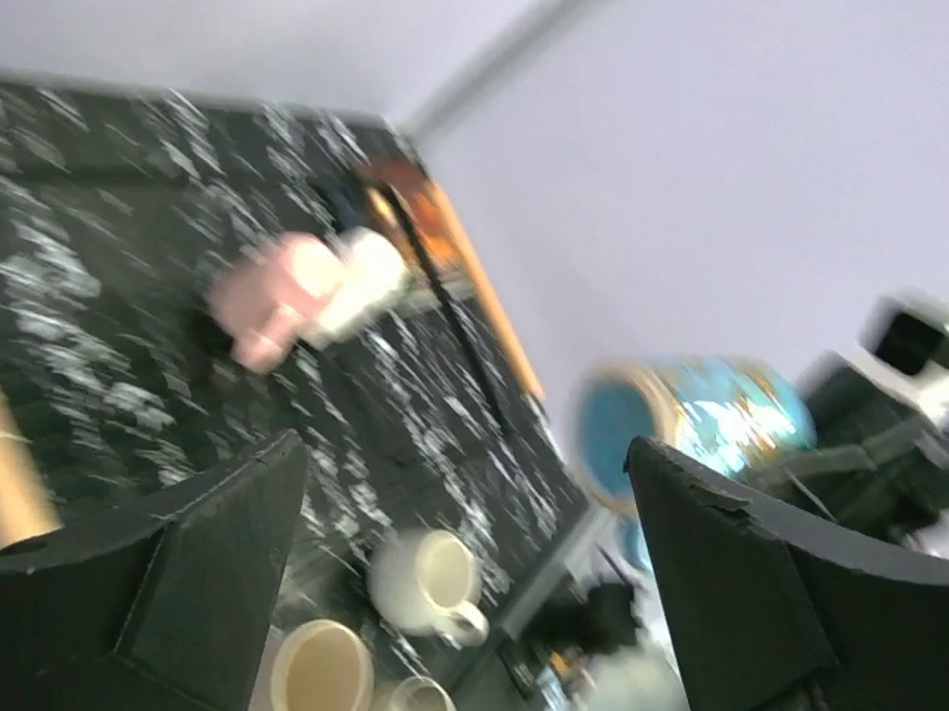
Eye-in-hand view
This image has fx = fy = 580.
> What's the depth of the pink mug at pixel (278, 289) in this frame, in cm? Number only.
51.5
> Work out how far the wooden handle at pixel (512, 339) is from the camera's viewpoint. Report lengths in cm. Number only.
61.6
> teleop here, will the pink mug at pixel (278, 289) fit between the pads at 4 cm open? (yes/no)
No.
